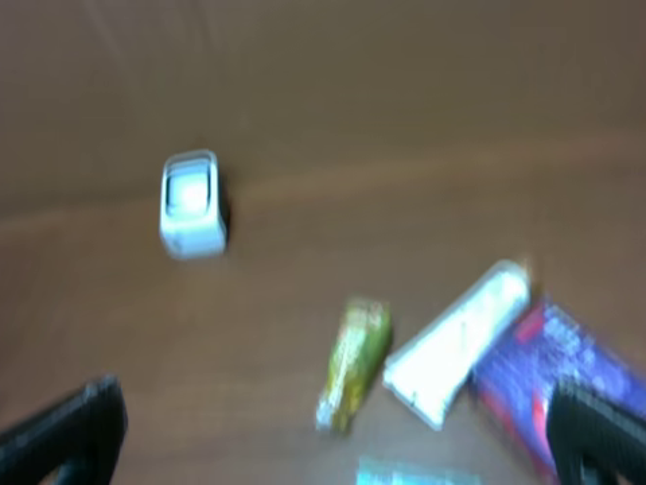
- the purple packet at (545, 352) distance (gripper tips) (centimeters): 40.0
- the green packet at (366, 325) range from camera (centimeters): 49.1
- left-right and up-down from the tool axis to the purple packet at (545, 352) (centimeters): 20.7 to the right, 20.7 down
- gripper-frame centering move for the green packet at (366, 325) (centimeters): 3.4 to the right, 21.9 down
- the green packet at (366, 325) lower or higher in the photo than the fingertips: higher
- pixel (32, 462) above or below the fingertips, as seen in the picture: below
